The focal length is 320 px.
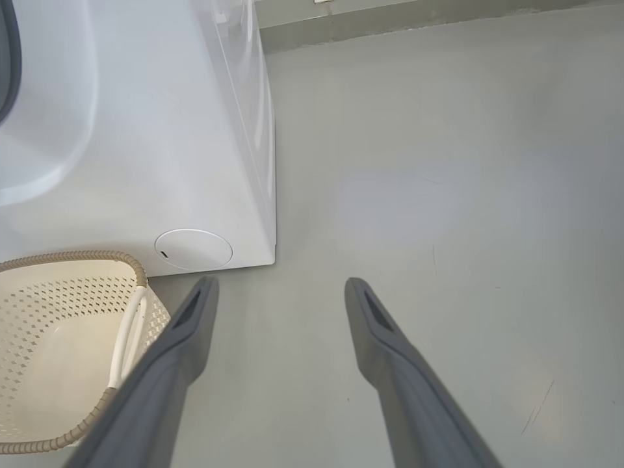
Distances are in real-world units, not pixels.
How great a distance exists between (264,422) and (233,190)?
0.902 feet

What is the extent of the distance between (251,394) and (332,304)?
0.157 metres

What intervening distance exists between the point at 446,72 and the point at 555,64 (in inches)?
8.82

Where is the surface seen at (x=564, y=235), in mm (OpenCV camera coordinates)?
(354, 2, 482)

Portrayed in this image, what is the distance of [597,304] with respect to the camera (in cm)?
42.0

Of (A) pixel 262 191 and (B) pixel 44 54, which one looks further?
(A) pixel 262 191

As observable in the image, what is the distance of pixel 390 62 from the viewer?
0.790 meters

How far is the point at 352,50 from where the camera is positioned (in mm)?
850

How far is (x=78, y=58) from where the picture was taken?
0.225m

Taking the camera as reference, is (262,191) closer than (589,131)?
Yes

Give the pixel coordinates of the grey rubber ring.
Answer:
(2,71)

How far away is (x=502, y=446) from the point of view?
34.3 cm

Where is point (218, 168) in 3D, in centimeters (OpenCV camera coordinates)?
(-9.4, -6.7, 31.1)

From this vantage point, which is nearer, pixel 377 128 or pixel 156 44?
pixel 156 44

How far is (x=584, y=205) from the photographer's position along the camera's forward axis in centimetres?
50.6

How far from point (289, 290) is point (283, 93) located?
1.713ft

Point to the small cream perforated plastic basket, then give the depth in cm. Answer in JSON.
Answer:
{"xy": [71, 293], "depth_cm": 42.5}

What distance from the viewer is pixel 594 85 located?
67.0 centimetres

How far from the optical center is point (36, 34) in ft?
0.687

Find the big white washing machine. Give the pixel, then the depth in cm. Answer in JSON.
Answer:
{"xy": [148, 130], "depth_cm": 26.7}
